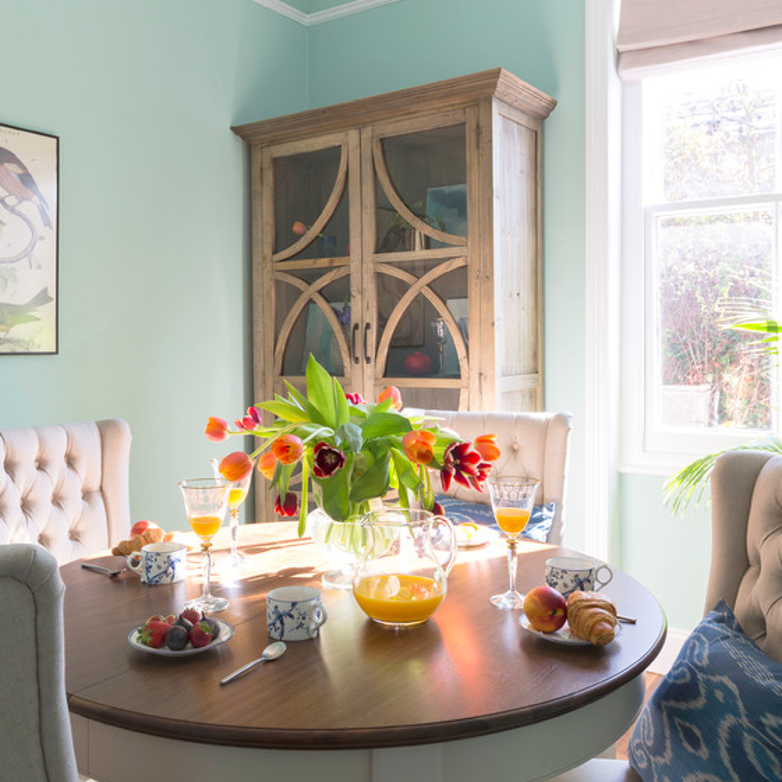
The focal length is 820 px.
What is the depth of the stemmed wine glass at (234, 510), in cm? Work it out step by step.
Edges: (250, 467), (231, 569)
Physical size across the view ≈ 19.3 cm
Size in pixels = √((250 - 231)² + (569 - 467)²) = 104 px
Distance from the camera = focal length × physical size / size in pixels = 820 × 19.3 / 104 = 152.2 cm
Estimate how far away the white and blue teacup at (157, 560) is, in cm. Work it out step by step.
Edges: (127, 563), (186, 563)
Physical size across the view ≈ 10.6 cm
Size in pixels = 186 - 127 = 59 px
Distance from the camera = focal length × physical size / size in pixels = 820 × 10.6 / 59 = 147.3 cm
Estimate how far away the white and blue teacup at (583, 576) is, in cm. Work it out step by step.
Edges: (545, 574), (612, 577)
Physical size across the view ≈ 11.3 cm
Size in pixels = √((612 - 545)² + (577 - 574)²) = 67 px
Distance from the camera = focal length × physical size / size in pixels = 820 × 11.3 / 67 = 138.3 cm
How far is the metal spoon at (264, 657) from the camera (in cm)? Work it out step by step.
Edges: (221, 685), (285, 643)
Physical size across the view ≈ 10.7 cm
Size in pixels = √((285 - 221)² + (685 - 643)²) = 77 px
Distance from the camera = focal length × physical size / size in pixels = 820 × 10.7 / 77 = 113.9 cm
